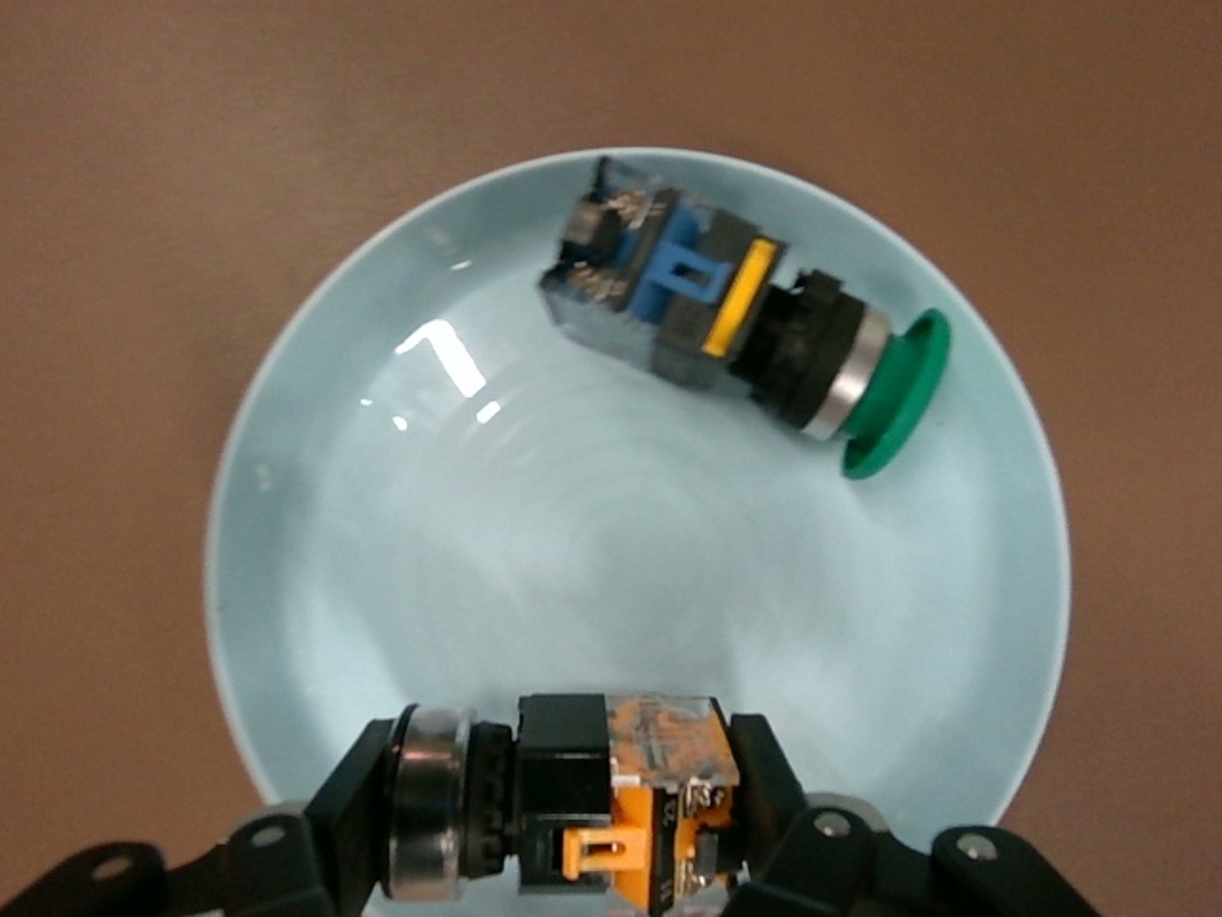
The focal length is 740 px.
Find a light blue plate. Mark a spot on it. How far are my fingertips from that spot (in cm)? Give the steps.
Where the fingertips would meet: at (570, 746), depth ≈ 16.4 cm
Light blue plate: at (472, 514), depth ≈ 17.8 cm
Ahead = object depth − fingertip depth = 17.8 − 16.4 = 1.4 cm
Right of the fingertips ≈ -2.4 cm
Down from the fingertips ≈ -5.1 cm
Straight-line distance = √(ahead² + right² + down²) = √(1.4² + (-2.4)² + (-5.1)²) = 5.8 cm
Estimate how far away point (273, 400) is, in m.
0.164
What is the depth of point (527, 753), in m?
0.127
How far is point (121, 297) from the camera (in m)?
0.185
